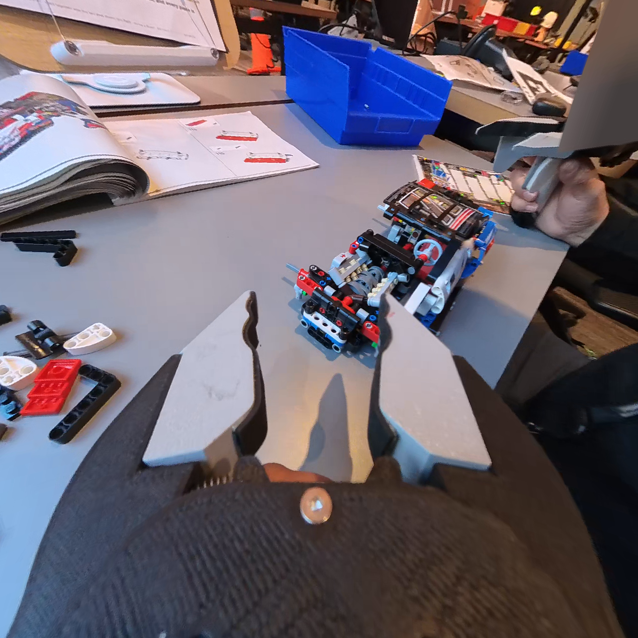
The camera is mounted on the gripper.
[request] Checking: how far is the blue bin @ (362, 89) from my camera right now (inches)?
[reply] 25
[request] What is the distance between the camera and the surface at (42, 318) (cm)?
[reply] 18
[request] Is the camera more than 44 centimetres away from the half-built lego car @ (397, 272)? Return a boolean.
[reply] False
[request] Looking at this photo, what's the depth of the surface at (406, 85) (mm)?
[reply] 539
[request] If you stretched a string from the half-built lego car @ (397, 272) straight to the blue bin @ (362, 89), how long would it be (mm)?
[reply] 671
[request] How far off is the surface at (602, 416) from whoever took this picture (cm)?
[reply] 20
